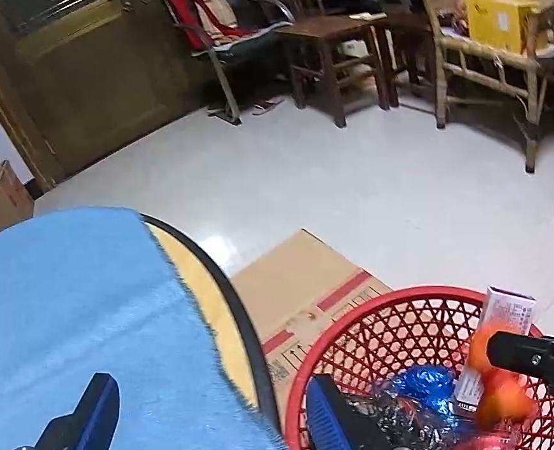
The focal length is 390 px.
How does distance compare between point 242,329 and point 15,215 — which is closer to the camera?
point 242,329

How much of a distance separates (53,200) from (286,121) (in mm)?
1521

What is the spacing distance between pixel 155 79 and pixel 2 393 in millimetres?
2476

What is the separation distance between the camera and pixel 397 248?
4.007ft

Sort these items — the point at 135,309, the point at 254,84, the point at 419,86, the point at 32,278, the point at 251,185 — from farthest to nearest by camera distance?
the point at 254,84 > the point at 419,86 > the point at 251,185 > the point at 32,278 > the point at 135,309

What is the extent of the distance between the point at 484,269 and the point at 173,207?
1313 mm

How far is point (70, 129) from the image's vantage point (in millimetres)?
2268

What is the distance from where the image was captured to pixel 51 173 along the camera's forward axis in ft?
7.434

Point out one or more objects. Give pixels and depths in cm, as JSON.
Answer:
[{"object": "blue-clothed worktop", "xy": [84, 354], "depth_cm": 37.4}]

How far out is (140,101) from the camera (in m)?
2.466

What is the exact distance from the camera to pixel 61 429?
2.96 inches

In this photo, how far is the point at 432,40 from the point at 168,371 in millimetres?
1832

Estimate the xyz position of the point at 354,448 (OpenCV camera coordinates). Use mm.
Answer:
(21, 52, 81)

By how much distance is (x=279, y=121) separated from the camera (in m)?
2.174

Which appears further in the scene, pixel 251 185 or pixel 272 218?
pixel 251 185

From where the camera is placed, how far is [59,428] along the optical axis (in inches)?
2.98

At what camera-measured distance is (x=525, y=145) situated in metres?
1.506

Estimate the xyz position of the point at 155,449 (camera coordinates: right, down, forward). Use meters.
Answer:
(-0.091, 0.174, 0.255)
